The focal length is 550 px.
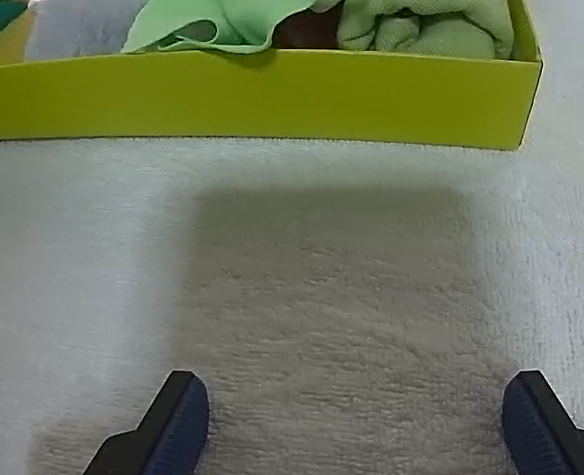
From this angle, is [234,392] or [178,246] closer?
[234,392]

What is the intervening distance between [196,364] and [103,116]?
0.298 ft

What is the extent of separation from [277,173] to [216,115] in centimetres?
2.7

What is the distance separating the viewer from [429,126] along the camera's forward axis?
15.7 cm

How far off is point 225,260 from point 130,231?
0.105ft

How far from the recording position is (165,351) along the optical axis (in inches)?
5.20

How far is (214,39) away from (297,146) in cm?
4.4

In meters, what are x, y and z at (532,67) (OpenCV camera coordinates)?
(0.064, -0.047, 0.134)

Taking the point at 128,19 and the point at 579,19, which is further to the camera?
the point at 579,19

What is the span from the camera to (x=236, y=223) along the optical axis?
15.4cm

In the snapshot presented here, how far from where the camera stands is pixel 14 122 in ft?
0.583

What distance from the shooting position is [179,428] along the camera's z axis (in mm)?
98

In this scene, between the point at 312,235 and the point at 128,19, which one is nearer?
the point at 312,235

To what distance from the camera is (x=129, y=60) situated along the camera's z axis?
5.91 inches

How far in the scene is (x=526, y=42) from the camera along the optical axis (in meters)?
0.145

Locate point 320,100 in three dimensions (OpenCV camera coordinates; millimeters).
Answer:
(8, -40, 155)

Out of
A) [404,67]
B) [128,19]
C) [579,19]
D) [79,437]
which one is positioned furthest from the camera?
[579,19]

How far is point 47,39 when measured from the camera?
0.179m

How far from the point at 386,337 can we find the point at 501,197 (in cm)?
5.7

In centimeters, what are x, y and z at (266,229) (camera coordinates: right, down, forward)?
(-0.7, -0.2, 15.2)

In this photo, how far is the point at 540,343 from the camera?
12.1 centimetres

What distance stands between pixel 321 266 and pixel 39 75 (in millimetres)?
108

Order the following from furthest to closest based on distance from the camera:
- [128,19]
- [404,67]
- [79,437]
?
[128,19] → [404,67] → [79,437]
